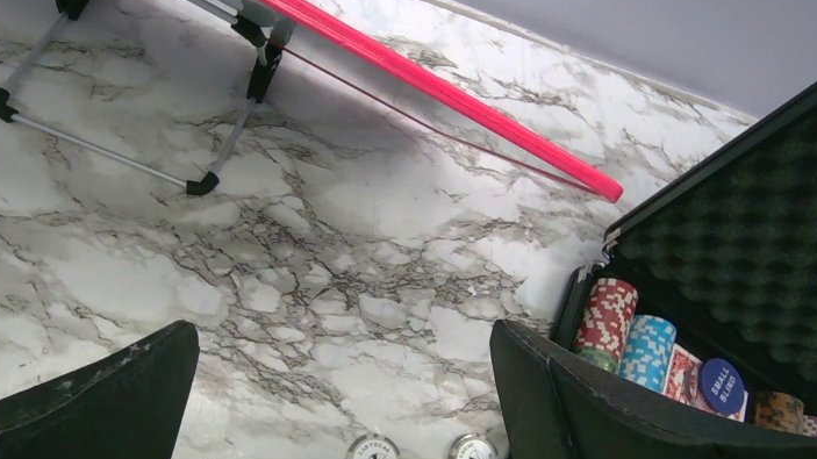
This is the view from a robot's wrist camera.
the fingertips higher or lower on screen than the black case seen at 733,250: lower
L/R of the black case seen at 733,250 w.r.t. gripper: right
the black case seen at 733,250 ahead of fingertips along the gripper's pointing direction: 180mm
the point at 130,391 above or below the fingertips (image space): below
